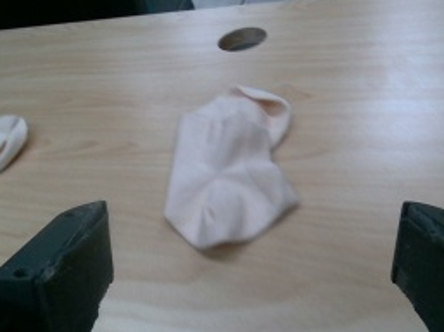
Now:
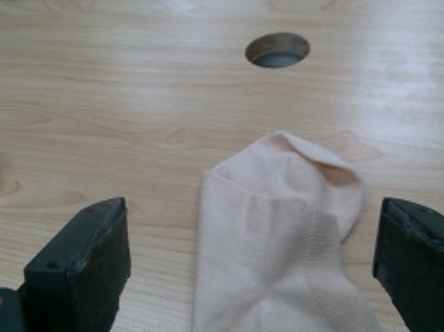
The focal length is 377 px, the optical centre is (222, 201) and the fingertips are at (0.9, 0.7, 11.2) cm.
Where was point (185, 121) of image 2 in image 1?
[170, 91]
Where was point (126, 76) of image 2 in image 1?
[127, 67]
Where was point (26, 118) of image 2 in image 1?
[53, 100]
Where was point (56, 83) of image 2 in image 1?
[74, 77]
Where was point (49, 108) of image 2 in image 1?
[70, 93]
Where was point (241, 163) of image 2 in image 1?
[207, 107]
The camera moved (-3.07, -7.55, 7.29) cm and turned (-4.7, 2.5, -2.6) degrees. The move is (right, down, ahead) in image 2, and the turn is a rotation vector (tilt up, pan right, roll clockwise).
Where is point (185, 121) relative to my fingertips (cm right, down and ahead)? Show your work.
Same point in image 1: (170, 91)
Lens distortion: small
Corrected for the turn = (170, 91) rotated by (4.7, -2.5, 2.6) degrees = (157, 53)
Disparity in y = 53 − 121 = -68 px
Pixels from centre = 53 − 201 = -148 px
Depth = (focal length × move down − pixels from centre × move ahead) ÷ disparity = (377 × (-7.55) − (-148) × 7.29) ÷ (-68) = (-2846.35 − (-1078.92)) ÷ (-68) = -1767.43 ÷ (-68) = 26.0 cm
Right of the camera = (x − centre x) × depth ÷ focal length = (185 − 222) × 26.0 ÷ 377 = -2.6 cm
Down from the camera = (y − centre y) × depth ÷ focal length = (121 − 201) × 26.0 ÷ 377 = -5.5 cm
From the fingertips = (right, down, depth) − fingertips = (-2.6, -5.5, 26.0) − (0.9, 0.7, 11.2) = (-3.5, -6.2, 14.8) cm
Would closing now pinch that exact spot? no
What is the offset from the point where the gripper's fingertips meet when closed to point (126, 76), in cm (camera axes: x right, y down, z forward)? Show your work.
Same point in image 1: (127, 67)
Lens distortion: small
Corrected for the turn = (127, 67) rotated by (4.7, -2.5, 2.6) degrees = (113, 24)
Disparity in y = 24 − 76 = -52 px
Pixels from centre = 24 − 201 = -177 px
Depth = (focal length × move down − pixels from centre × move ahead) ÷ disparity = (377 × (-7.55) − (-177) × 7.29) ÷ (-52) = (-2846.35 − (-1290.33)) ÷ (-52) = -1556.02 ÷ (-52) = 29.9 cm
Right of the camera = (x − centre x) × depth ÷ focal length = (126 − 222) × 29.9 ÷ 377 = -7.6 cm
Down from the camera = (y − centre y) × depth ÷ focal length = (76 − 201) × 29.9 ÷ 377 = -9.9 cm
From the fingertips = (right, down, depth) − fingertips = (-7.6, -9.9, 29.9) − (0.9, 0.7, 11.2) = (-8.5, -10.6, 18.7) cm
Would closing now pinch that exact spot? no
